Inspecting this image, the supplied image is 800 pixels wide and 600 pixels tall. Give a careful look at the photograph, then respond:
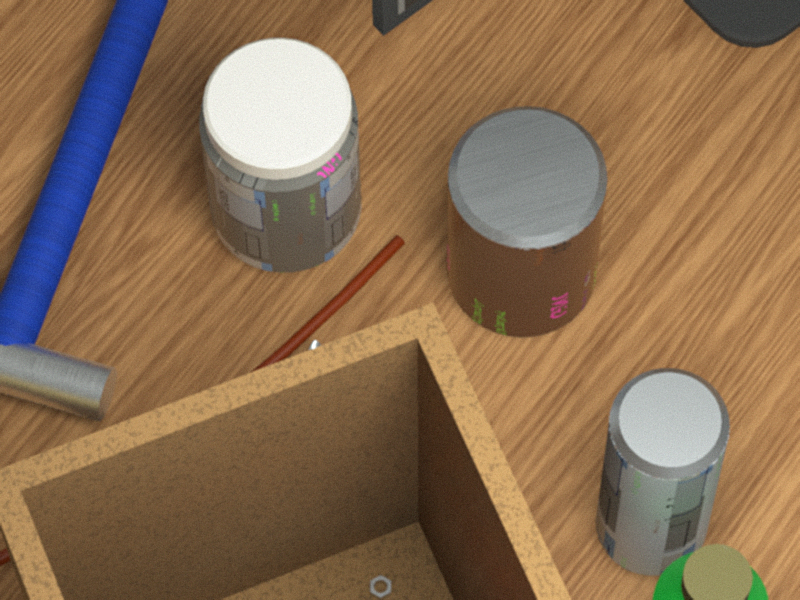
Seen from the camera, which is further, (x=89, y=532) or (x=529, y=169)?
(x=529, y=169)

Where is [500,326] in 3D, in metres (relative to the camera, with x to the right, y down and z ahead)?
(0.049, 0.013, 1.570)

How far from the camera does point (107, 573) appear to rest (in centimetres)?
143.5

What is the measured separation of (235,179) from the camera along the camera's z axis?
1512mm

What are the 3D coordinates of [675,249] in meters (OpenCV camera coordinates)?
(0.137, -0.025, 1.602)

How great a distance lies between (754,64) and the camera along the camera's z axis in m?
1.645

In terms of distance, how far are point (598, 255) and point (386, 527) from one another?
16.7 centimetres

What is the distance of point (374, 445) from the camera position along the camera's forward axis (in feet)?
4.691

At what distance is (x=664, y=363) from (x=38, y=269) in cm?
30.9

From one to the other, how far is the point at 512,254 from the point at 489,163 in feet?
0.144

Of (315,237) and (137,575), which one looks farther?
(315,237)

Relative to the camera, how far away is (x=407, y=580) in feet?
5.012

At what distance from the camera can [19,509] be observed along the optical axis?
131.2cm

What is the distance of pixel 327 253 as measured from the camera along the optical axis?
158.7cm

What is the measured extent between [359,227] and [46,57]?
7.38 inches

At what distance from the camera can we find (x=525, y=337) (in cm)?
157.8

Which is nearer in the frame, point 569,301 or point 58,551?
point 58,551
